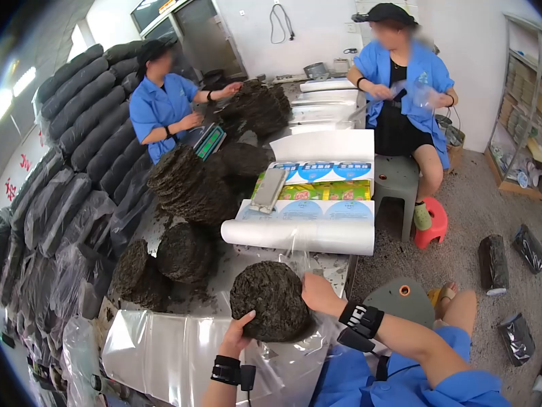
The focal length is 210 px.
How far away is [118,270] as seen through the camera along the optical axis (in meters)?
0.590

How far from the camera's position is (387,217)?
1390 millimetres

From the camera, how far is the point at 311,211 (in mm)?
664

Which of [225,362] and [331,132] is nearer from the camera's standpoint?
[225,362]

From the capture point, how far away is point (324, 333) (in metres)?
0.452

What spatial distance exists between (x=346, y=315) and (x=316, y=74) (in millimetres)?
1659

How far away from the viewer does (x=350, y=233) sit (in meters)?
0.526

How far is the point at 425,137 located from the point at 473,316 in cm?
89.3

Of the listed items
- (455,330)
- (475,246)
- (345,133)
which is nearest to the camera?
(455,330)

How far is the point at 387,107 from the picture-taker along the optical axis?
891 mm

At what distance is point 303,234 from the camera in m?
0.558

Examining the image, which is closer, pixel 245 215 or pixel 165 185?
pixel 165 185

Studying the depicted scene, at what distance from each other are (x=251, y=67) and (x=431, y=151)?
1.722 m

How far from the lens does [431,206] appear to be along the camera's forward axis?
104.0 centimetres

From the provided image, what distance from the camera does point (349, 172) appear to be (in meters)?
0.665

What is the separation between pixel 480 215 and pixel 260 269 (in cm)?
165.2

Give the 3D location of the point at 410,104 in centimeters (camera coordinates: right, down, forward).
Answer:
(65.1, -49.6, 75.1)

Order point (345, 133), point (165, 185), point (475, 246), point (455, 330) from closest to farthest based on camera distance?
point (455, 330) → point (165, 185) → point (345, 133) → point (475, 246)

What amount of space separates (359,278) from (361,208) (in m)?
0.745

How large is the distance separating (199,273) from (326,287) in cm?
43.9

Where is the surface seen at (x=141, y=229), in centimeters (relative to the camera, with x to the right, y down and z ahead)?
(-75.7, 13.8, 103.0)

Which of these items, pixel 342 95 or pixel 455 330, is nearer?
pixel 455 330

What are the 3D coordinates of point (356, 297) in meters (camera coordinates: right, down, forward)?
(0.498, 0.554, 1.061)
